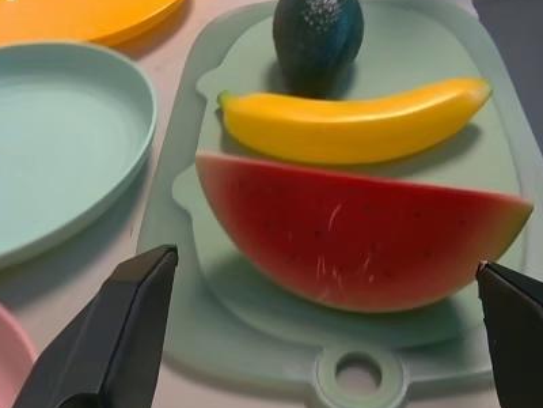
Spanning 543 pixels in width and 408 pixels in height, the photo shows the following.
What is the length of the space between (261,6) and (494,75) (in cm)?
19.0

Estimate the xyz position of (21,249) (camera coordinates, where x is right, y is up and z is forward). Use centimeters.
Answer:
(-11.6, -2.1, 24.8)

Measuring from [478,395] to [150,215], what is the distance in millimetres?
178

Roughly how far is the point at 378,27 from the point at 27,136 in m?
0.246

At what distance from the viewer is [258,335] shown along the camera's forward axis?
0.224 meters

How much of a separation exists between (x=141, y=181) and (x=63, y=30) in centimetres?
20.1

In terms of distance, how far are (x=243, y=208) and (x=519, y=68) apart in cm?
173.8

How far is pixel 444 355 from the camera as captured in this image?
207mm

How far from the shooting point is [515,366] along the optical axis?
102 millimetres

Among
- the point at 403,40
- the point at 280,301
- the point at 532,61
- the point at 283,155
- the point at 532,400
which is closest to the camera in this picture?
the point at 532,400

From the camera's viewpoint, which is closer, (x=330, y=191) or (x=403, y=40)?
(x=330, y=191)

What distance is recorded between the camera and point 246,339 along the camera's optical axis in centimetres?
22.3

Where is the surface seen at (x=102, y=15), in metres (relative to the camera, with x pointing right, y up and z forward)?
(-0.135, 0.149, 0.440)

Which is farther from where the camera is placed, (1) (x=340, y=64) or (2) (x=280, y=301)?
(1) (x=340, y=64)

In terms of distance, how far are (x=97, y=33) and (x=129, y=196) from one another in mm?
188

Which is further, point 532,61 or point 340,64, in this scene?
point 532,61

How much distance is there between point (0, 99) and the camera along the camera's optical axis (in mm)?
363

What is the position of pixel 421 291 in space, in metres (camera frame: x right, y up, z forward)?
(0.057, -0.033, 0.199)

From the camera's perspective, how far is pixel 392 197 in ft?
0.624

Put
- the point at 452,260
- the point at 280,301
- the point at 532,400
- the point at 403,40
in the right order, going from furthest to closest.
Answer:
1. the point at 403,40
2. the point at 280,301
3. the point at 452,260
4. the point at 532,400

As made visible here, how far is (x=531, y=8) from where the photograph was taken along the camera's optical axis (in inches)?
75.88

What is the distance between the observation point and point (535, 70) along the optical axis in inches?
66.27

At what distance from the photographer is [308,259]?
8.33 inches
